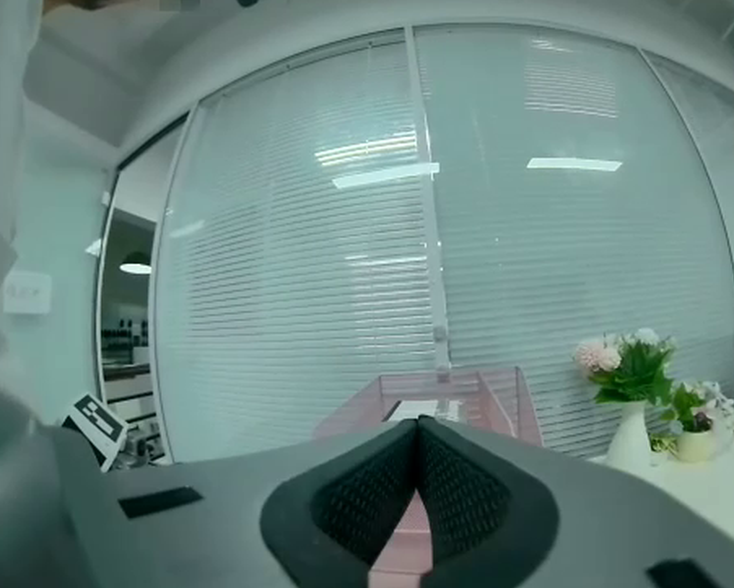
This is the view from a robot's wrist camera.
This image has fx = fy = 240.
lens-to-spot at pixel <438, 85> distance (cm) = 65.7
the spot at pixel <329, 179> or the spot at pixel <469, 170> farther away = spot at pixel <329, 179>
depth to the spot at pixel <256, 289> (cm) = 75.8
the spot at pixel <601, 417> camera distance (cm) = 41.3
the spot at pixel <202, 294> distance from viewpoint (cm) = 83.4
